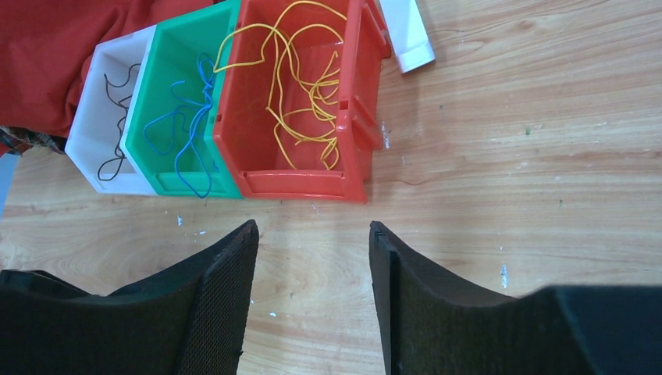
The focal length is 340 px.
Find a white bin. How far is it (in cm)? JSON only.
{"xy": [117, 186], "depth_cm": 39.1}
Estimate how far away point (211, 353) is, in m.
0.09
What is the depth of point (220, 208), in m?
0.36
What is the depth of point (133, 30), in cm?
44.3
